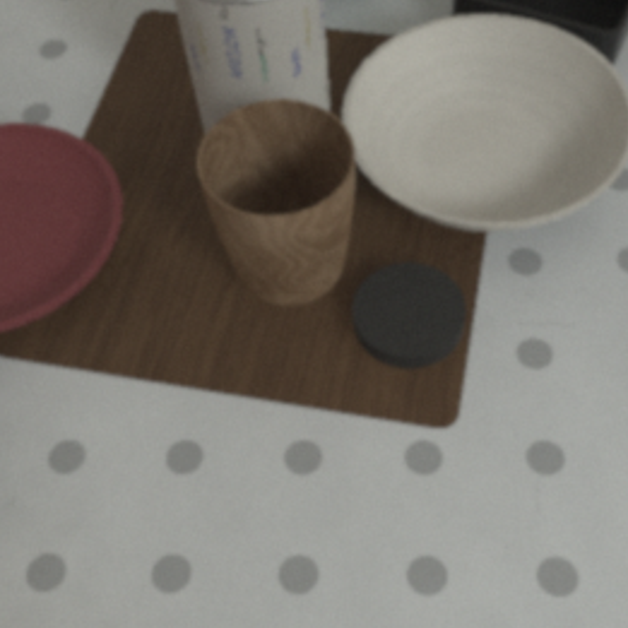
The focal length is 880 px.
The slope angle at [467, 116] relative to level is 0 degrees.
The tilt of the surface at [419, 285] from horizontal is 0 degrees.
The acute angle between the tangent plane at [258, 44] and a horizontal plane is 90 degrees.
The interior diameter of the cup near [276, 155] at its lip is 66 mm.
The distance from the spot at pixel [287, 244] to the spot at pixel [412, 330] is 73 mm.
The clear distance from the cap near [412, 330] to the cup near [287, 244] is 14 mm.
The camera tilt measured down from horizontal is 56 degrees.
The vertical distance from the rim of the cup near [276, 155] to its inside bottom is 69 mm.
